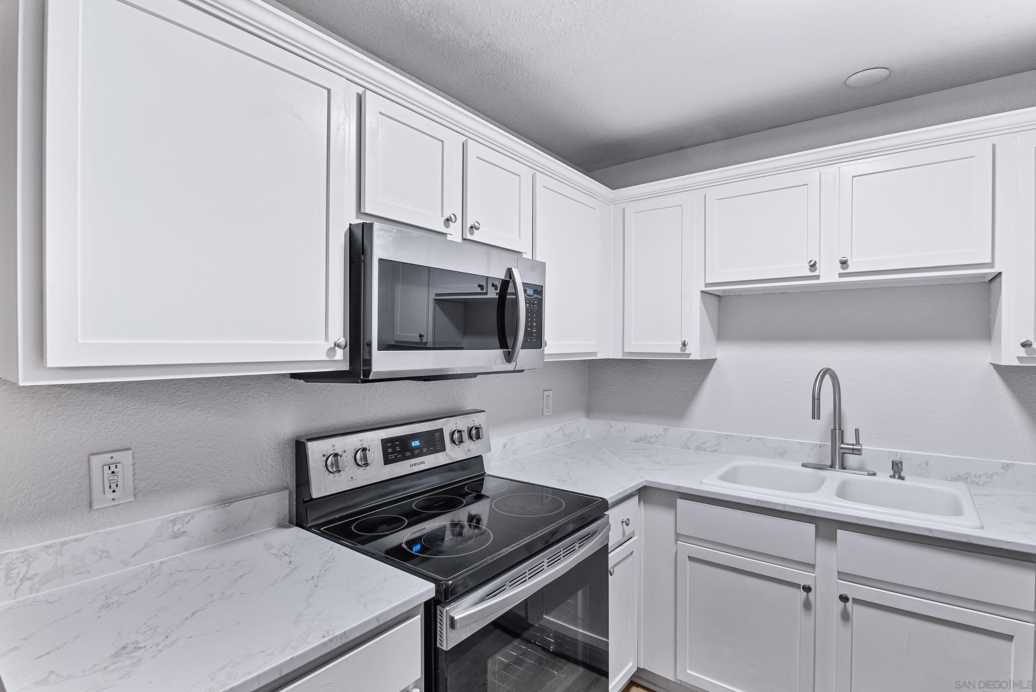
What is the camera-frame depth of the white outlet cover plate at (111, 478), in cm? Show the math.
Edge pixels: (112, 451), (111, 505)
Actual size parallel to the image plane ≈ 12.6 cm
Size in the image = √((112 − 111)² + (505 − 451)²) = 54 px
Focal length ≈ 520 px
Depth = focal length × actual size / size in the image = 520 × 12.6 / 54 = 121.3 cm
